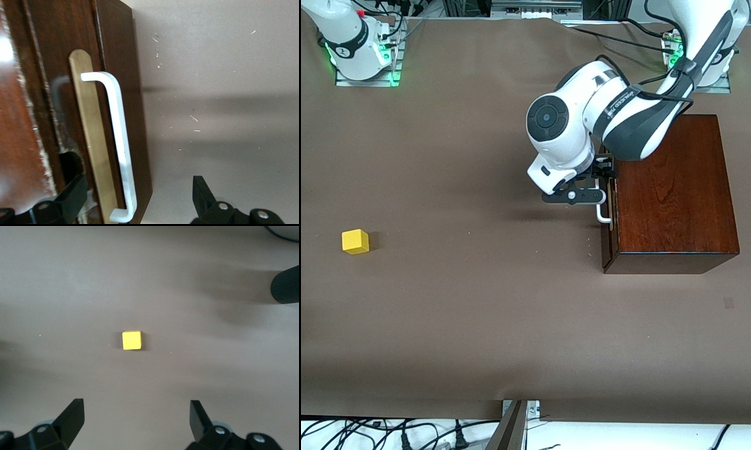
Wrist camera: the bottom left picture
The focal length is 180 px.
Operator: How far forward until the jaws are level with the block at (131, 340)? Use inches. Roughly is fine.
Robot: 14 in.
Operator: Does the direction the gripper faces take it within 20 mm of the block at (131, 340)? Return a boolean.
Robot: False
